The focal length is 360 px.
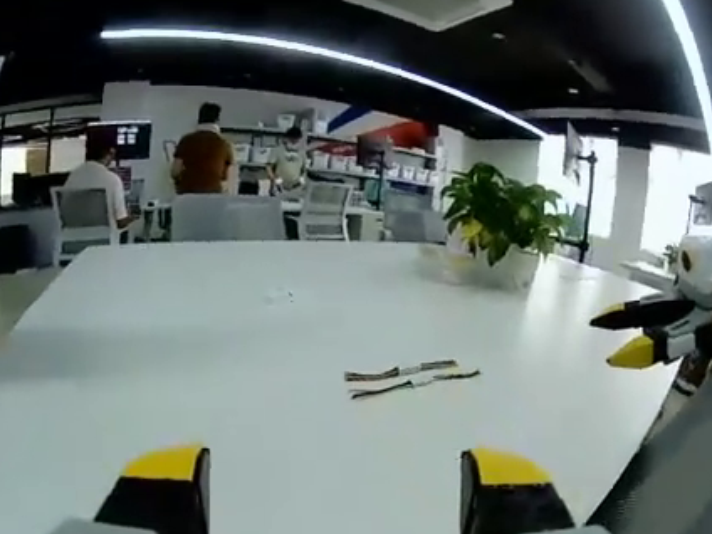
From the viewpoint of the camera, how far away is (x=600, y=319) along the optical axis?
0.32m

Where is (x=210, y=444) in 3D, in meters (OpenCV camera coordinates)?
(-0.121, 0.147, 0.252)

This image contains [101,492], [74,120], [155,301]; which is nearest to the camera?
[101,492]

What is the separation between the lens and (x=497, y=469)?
3.41 inches

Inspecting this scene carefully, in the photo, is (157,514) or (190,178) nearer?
(157,514)

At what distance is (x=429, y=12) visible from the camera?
2.38 meters

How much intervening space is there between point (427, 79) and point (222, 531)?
208.93 inches

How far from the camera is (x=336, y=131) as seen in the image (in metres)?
5.99

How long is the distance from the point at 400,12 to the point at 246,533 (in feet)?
10.94

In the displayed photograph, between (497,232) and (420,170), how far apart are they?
5.69 m

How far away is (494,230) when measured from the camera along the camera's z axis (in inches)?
32.78

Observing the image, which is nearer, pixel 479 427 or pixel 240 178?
pixel 479 427

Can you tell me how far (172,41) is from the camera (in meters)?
3.52

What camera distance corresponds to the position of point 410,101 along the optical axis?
19.802 feet

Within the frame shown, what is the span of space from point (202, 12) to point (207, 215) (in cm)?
329.1

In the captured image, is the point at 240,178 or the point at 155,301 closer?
the point at 155,301

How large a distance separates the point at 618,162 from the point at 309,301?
6.00 meters

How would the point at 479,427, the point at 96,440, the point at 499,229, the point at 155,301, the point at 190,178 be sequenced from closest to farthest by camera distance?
1. the point at 96,440
2. the point at 479,427
3. the point at 155,301
4. the point at 499,229
5. the point at 190,178

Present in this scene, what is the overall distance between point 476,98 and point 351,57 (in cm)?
213.5

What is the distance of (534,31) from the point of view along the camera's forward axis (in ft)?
9.14

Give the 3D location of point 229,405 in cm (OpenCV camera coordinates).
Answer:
(-12.3, 13.4, 31.1)

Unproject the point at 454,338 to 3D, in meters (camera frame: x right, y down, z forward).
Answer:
(0.157, 0.112, 0.541)

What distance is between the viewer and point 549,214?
0.81 metres
